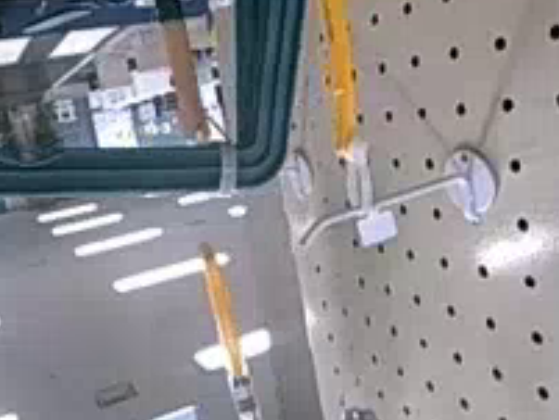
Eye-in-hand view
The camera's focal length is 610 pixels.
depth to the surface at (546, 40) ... 266 mm
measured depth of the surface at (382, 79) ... 366 mm
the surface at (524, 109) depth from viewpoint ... 285 mm
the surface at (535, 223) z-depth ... 296 mm
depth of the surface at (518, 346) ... 325 mm
